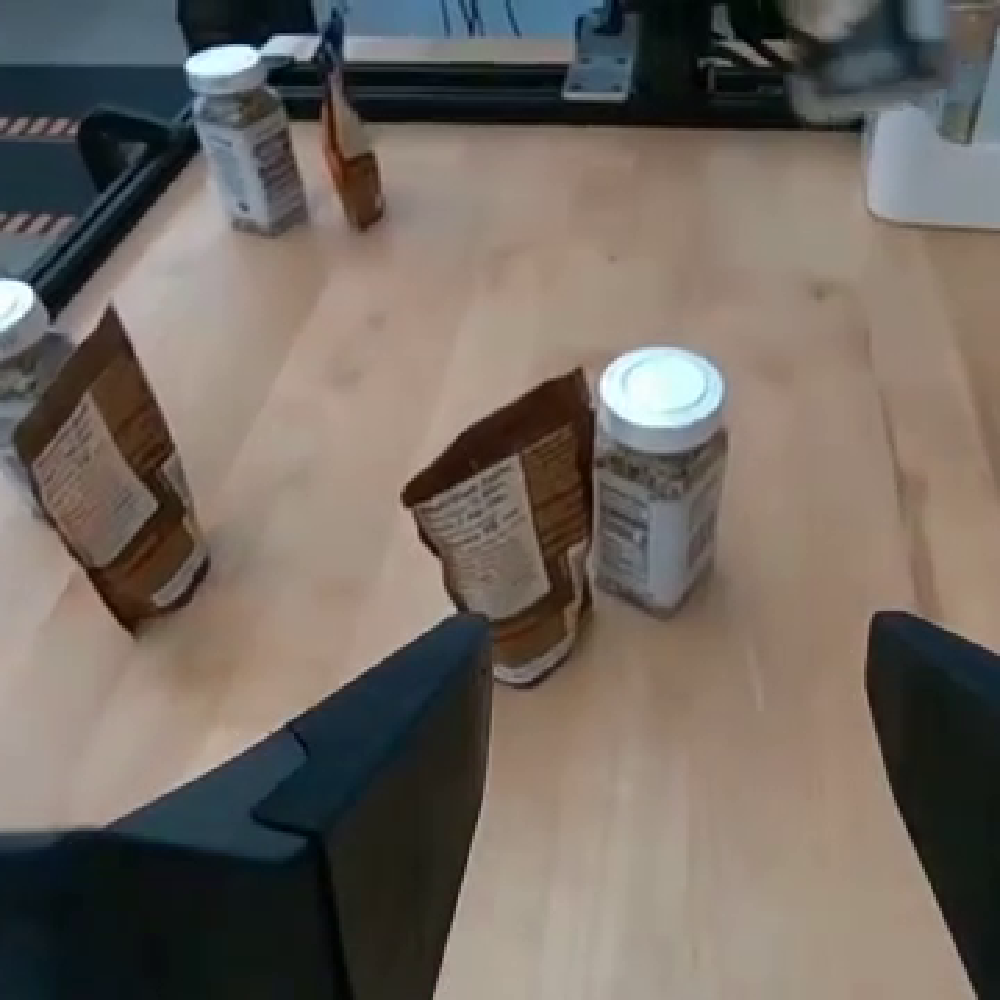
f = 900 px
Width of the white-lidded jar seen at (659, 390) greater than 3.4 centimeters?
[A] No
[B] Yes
[B] Yes
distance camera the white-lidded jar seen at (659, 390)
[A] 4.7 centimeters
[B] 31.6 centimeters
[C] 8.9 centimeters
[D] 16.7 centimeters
[B] 31.6 centimeters
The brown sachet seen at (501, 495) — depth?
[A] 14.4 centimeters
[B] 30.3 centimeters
[B] 30.3 centimeters
